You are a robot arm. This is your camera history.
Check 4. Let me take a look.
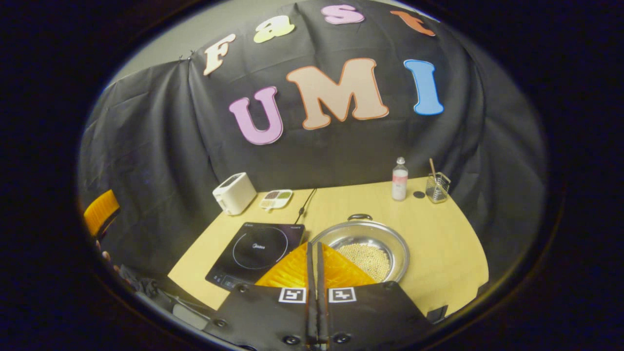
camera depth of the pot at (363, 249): 16.3 inches.
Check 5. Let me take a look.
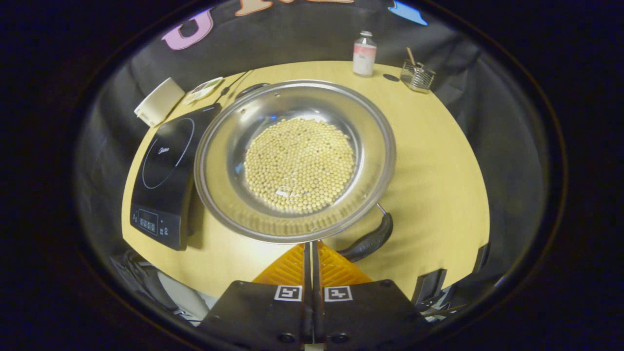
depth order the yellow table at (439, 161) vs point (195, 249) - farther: The yellow table at (439, 161).
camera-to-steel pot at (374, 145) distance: 8.0 inches.
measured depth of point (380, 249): 7.3 inches.
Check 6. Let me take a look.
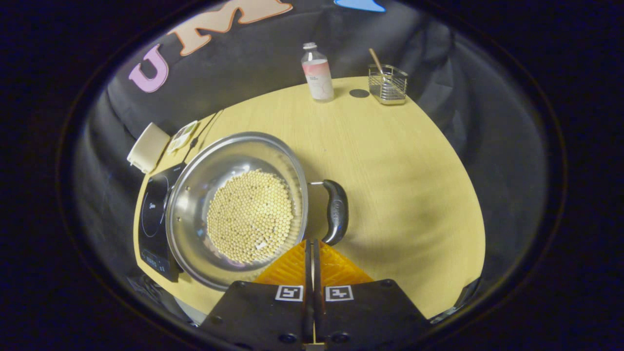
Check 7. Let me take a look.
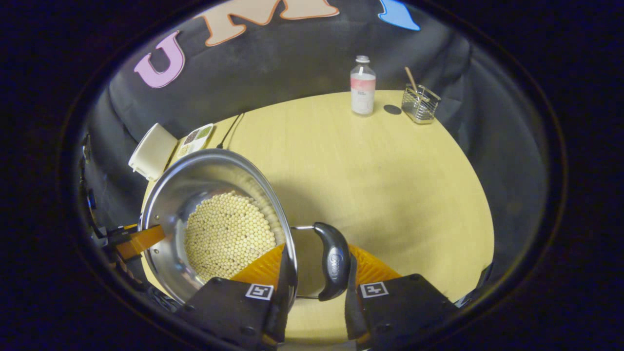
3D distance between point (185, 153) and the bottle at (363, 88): 23.5 inches.
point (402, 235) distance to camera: 8.7 inches.
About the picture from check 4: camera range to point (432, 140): 21.4 inches.
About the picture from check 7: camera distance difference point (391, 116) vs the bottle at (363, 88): 3.1 inches.
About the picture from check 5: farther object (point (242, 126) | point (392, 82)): Point (392, 82).
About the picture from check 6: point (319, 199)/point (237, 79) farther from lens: Point (237, 79).
